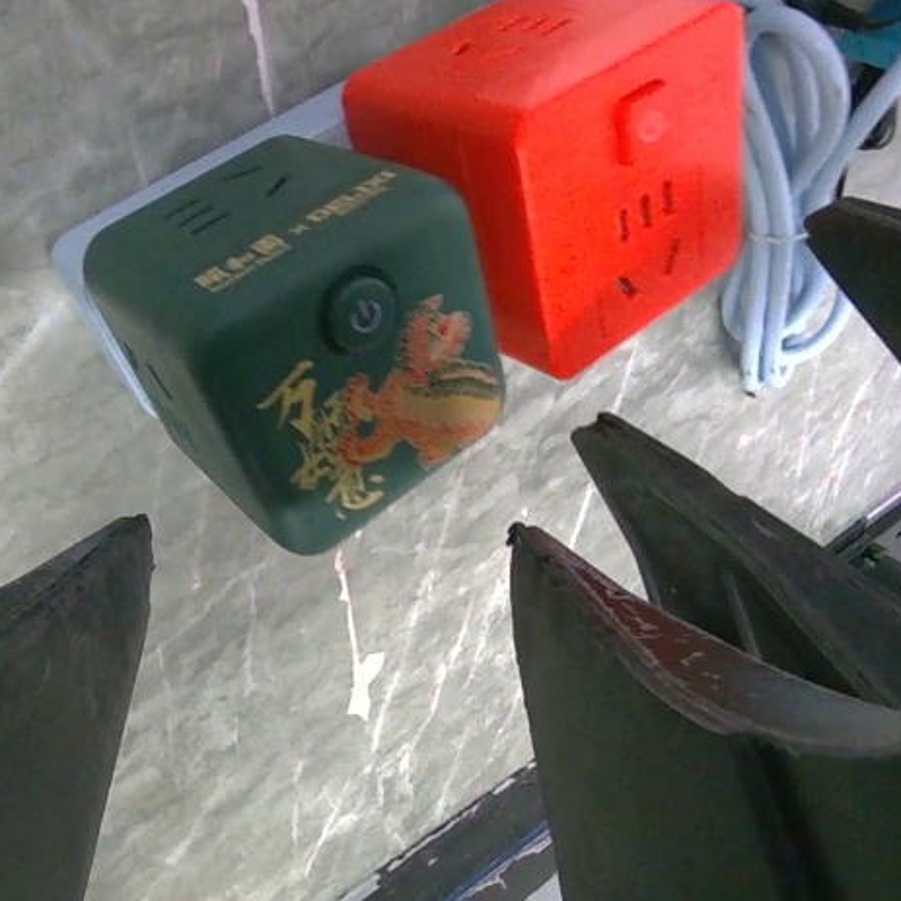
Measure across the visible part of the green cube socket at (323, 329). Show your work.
Real span ≈ 7.8 cm
Endpoints: (200, 165), (431, 473)
Span in the image = √((431 - 200)² + (473 - 165)²) = 385 px
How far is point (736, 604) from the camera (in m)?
0.149
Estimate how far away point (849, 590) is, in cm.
13.0
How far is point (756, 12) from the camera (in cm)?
25.7
